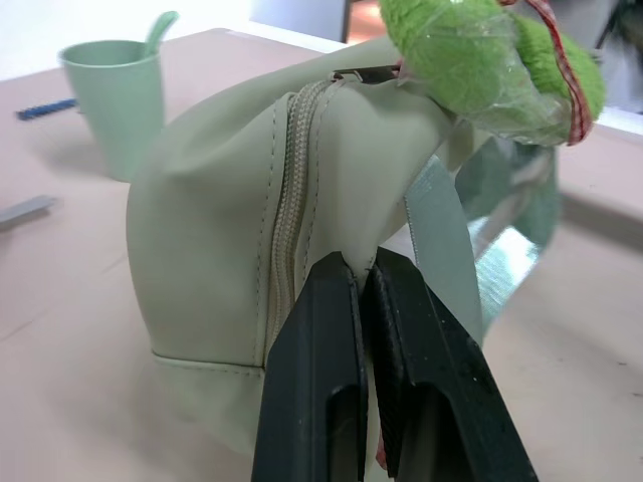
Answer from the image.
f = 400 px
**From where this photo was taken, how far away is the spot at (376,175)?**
9.1cm.

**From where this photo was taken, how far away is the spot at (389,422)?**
6.6cm.

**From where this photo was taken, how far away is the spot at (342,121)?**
9.8cm.

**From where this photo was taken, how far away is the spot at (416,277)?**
7.8cm.

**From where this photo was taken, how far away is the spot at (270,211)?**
10.9cm.

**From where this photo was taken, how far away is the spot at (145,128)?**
32.4cm.

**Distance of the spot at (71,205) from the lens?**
32.1cm.

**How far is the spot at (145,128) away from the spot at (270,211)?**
26.6cm.

